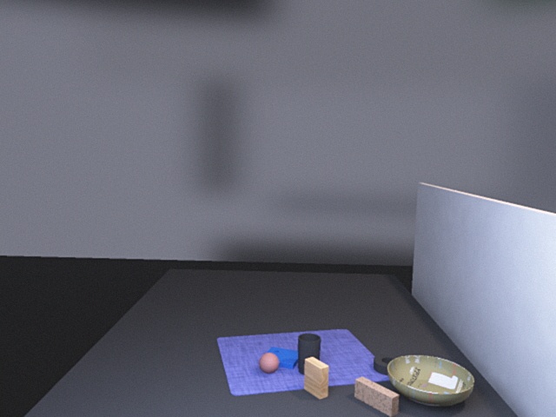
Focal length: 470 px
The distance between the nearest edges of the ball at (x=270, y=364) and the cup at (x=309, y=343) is 41 millimeters.
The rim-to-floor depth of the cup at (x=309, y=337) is 71 millimeters.
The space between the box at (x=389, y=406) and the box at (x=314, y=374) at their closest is 53 millimeters.
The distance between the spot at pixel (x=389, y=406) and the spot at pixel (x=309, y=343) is 205 millimeters.
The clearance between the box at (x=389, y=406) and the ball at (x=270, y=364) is 170 millimeters.
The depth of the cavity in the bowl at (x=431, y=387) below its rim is 40 millimeters.
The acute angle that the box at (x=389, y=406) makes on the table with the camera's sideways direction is 51°.
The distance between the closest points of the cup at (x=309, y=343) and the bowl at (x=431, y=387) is 143 millimeters.
